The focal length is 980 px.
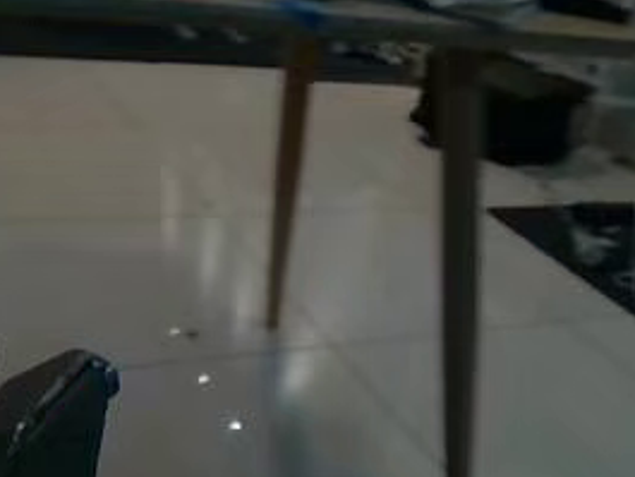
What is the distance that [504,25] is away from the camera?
3.074 ft

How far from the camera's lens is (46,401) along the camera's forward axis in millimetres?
92

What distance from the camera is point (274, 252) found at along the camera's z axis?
1.617 metres

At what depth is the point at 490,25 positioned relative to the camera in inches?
36.64

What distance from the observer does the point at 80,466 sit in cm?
9.8

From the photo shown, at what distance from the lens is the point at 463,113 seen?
1036 millimetres

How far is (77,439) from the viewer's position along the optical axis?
3.86 inches
